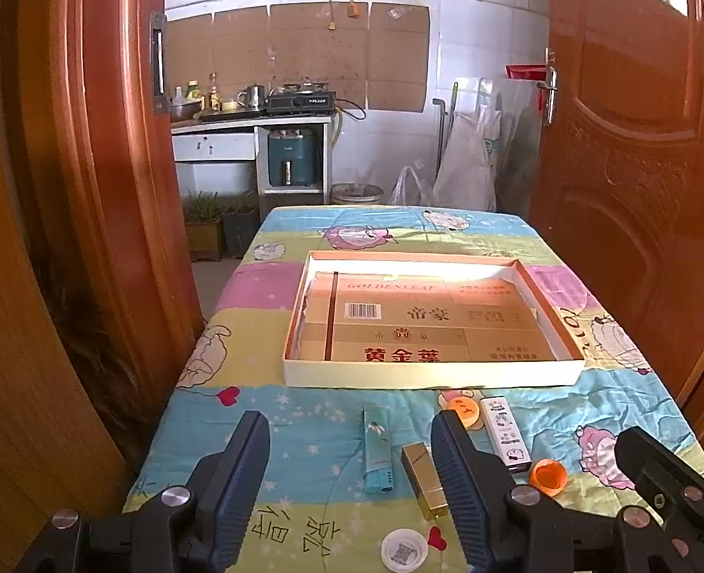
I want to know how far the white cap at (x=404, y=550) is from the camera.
218 mm
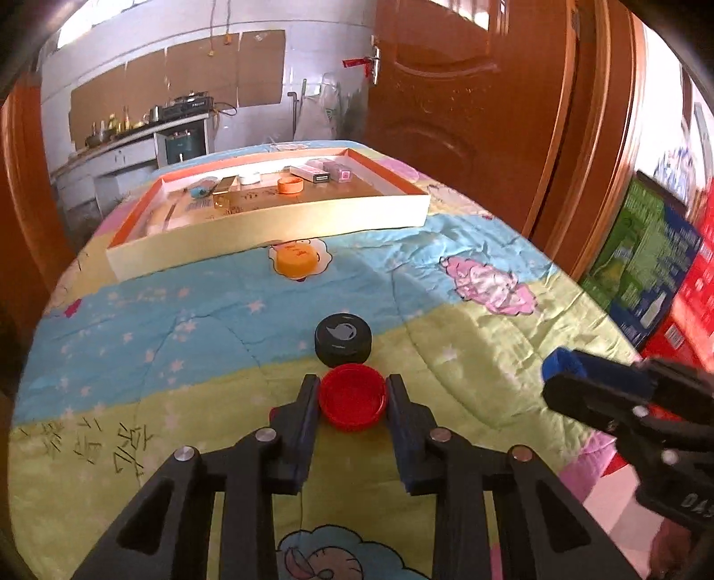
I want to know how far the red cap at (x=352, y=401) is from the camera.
115 mm
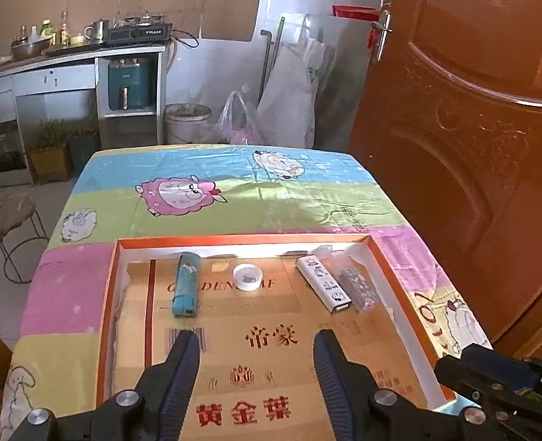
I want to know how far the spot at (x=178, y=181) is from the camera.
471 mm
